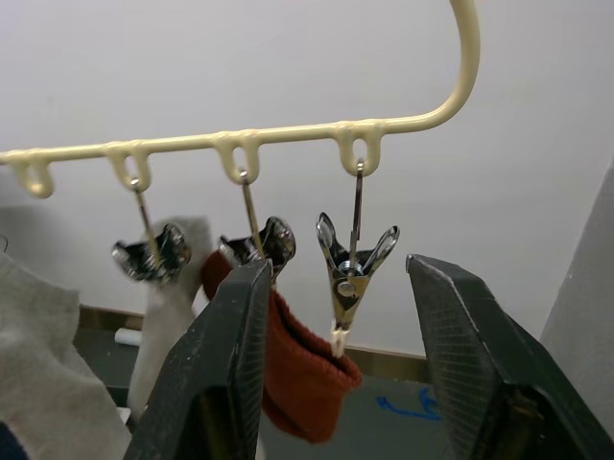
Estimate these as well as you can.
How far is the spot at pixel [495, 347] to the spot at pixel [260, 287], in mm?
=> 48 millimetres.
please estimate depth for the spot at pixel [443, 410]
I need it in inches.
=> 3.2 inches.
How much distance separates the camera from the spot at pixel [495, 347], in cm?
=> 6.4 centimetres.
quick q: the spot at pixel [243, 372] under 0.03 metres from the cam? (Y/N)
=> N.
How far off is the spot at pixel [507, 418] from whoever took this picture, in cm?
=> 6.2 centimetres.
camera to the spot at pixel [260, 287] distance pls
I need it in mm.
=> 85 millimetres.
